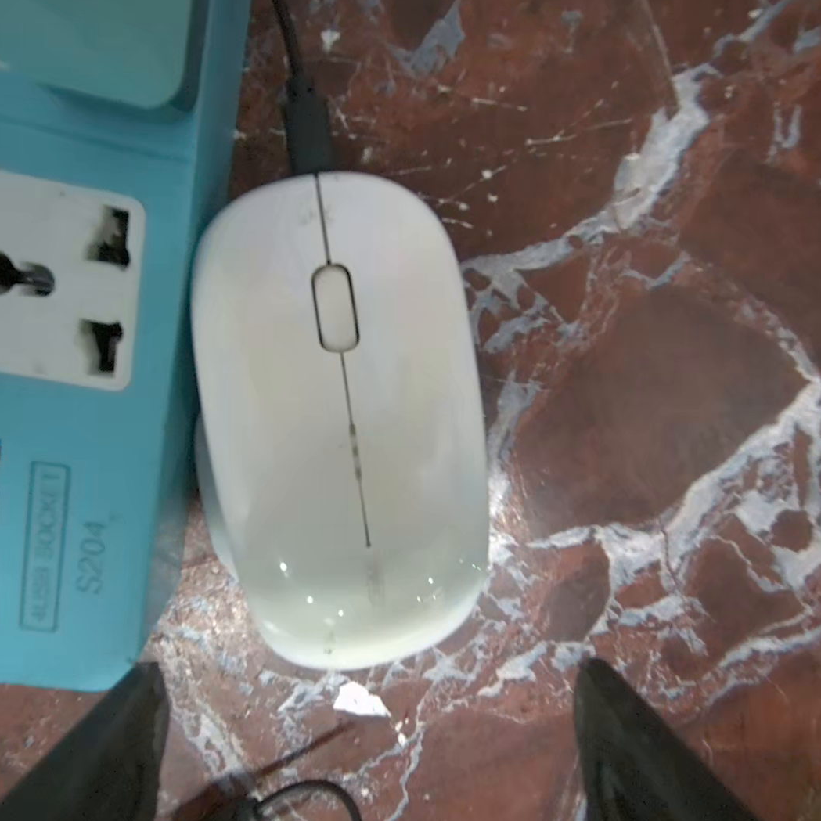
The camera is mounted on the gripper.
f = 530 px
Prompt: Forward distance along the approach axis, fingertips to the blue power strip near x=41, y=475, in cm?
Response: 2.3 centimeters

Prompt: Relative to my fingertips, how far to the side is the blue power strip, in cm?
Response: left by 6.4 centimeters

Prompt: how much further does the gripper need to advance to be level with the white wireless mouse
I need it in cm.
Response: 2.4 centimeters

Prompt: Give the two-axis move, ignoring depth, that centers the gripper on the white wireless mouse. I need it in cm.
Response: left by 0.5 centimeters, up by 3.0 centimeters

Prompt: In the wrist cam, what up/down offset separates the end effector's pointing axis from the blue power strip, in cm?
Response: up by 2.7 centimeters

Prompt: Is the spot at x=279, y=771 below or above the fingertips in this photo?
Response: below

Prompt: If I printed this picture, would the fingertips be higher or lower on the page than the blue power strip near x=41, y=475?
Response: lower

